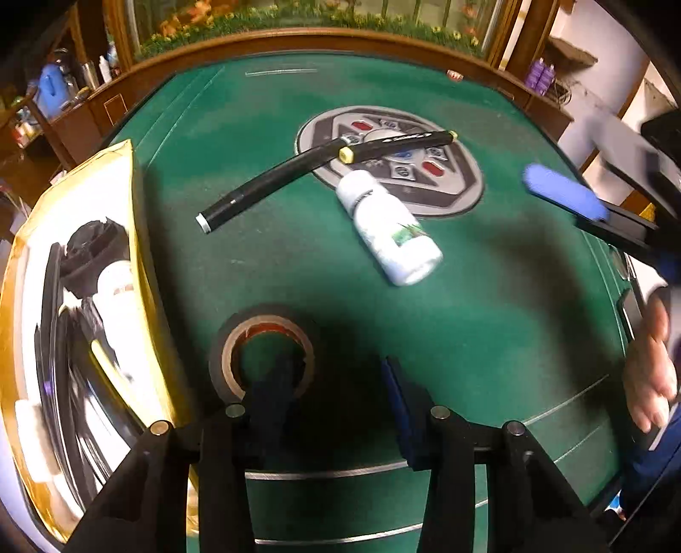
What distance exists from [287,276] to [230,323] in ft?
0.155

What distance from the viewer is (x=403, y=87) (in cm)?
31.9

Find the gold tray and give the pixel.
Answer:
[144,273]

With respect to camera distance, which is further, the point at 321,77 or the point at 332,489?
the point at 321,77

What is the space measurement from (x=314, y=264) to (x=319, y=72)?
1.250 feet

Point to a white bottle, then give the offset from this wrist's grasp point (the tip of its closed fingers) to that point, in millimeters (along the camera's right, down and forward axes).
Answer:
[390,226], offset (31, -73, 15)

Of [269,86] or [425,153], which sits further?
[269,86]

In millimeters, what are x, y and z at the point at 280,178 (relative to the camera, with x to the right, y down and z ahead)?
(-43, -89, 184)

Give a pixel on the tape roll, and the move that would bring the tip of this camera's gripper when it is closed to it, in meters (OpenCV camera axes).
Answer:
(264,339), offset (-0.041, -0.008, 0.013)

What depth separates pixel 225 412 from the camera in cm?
7.5

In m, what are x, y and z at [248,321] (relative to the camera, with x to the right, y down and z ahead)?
(-0.048, 0.016, 0.138)

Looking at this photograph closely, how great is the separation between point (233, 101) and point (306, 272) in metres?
0.290

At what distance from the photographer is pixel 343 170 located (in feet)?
0.676

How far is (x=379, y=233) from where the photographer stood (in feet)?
0.486

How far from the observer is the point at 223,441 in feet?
0.204

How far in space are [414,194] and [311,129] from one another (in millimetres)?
131

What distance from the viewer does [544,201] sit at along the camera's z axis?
0.237 m

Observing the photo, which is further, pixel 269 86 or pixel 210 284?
pixel 269 86

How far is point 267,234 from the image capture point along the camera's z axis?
17.4cm

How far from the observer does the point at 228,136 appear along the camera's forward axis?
0.224 meters
